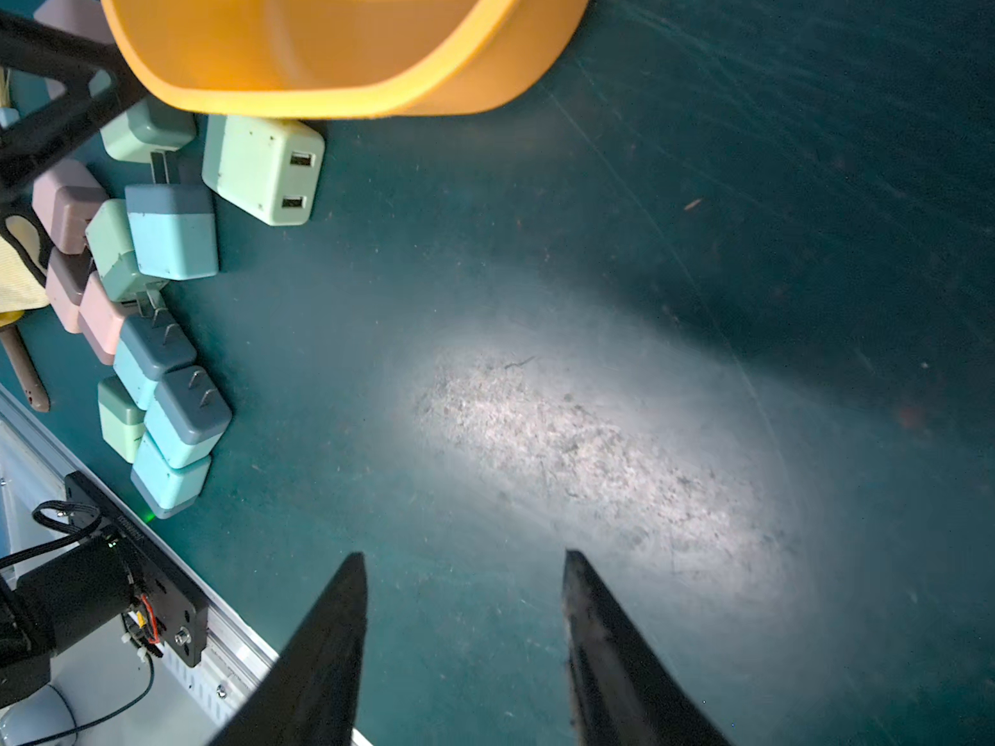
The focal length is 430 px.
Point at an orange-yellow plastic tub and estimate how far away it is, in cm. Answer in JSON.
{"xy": [281, 47], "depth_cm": 18.5}
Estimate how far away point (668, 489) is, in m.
0.151
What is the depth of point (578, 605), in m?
0.085
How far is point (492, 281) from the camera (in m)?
0.168
